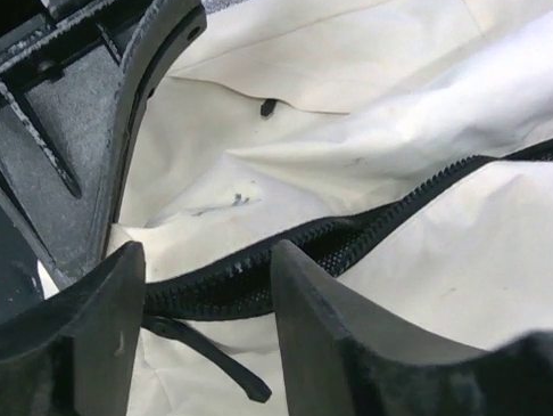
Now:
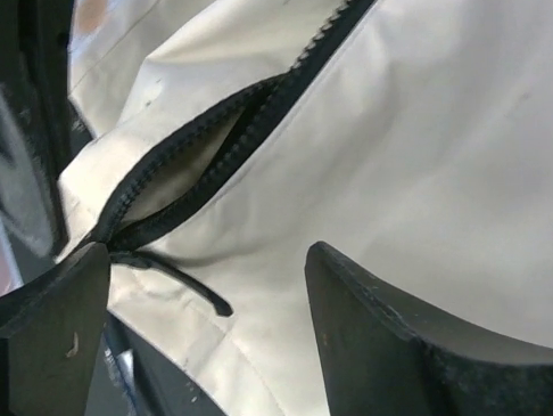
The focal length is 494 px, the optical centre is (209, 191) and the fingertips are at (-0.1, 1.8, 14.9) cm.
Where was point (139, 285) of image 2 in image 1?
[143, 352]
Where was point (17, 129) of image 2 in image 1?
[104, 163]
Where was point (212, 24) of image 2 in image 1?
[291, 155]
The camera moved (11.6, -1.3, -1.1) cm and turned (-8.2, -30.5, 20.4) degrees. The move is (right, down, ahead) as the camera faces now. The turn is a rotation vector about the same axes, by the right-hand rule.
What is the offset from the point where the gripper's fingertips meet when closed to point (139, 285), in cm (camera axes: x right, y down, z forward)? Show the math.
Same point in image 1: (143, 352)
Lens distortion: small
With the camera's turn undone = (143, 352) rotated by (8.2, 30.5, -20.4) degrees = (464, 253)
Shift in x = 464 - 139 = 325 px
Pixels from centre = 464 - 209 = 255 px
Depth = (focal length * move right - pixels from centre * move ahead) / shift = (494 * 11.6 - 255 * (-1.1)) / 325 = (5730.4 - (-280.5)) / 325 = 6010.9 / 325 = 18.5 cm
Right of the camera = (x - centre x) * depth / focal length = (139 - 209) * 18.5 / 494 = -2.6 cm
Down from the camera = (y - centre y) * depth / focal length = (285 - 191) * 18.5 / 494 = 3.5 cm
From the fingertips = (right, down, depth) - fingertips = (-2.6, 3.5, 18.5) - (-0.1, 1.8, 14.9) = (-2.5, 1.7, 3.6) cm
Between the fingers? no
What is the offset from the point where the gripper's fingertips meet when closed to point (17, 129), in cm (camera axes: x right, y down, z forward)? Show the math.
Same point in image 1: (104, 163)
Lens distortion: small
With the camera's turn undone = (104, 163) rotated by (8.2, 30.5, -20.4) degrees = (352, 81)
Shift in x = 352 - 17 = 335 px
Pixels from centre = 352 - 209 = 143 px
Depth = (focal length * move right - pixels from centre * move ahead) / shift = (494 * 11.6 - 143 * (-1.1)) / 335 = (5730.4 - (-157.3)) / 335 = 5887.7 / 335 = 17.6 cm
Right of the camera = (x - centre x) * depth / focal length = (17 - 209) * 17.6 / 494 = -6.8 cm
Down from the camera = (y - centre y) * depth / focal length = (129 - 191) * 17.6 / 494 = -2.2 cm
From the fingertips = (right, down, depth) - fingertips = (-6.8, -2.2, 17.6) - (-0.1, 1.8, 14.9) = (-6.7, -4.0, 2.7) cm
Between the fingers? no
